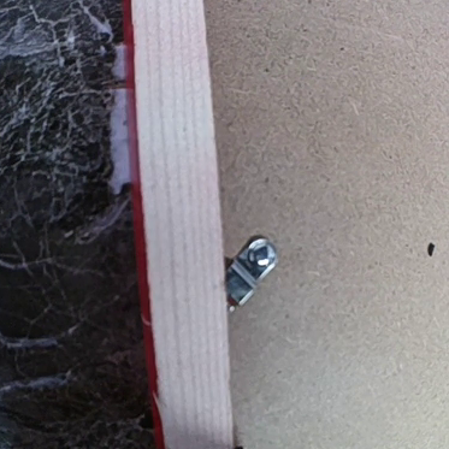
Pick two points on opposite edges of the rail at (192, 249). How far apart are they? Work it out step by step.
Real span: about 1.5 cm
Edge pixels: (146, 252), (223, 248)
Span in the image = sqrt((223 - 146)^2 + (252 - 248)^2) = 77 px
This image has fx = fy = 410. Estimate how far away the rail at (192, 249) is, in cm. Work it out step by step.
Distance = focal length * real span / span in the image = 410 * 1.5 / 77 = 8.0 cm
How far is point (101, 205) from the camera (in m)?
0.10
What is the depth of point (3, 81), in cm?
8.7
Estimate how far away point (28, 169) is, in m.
0.09
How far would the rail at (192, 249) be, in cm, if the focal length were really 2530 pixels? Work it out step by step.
Distance = focal length * real span / span in the image = 2530 * 1.5 / 77 = 49.3 cm
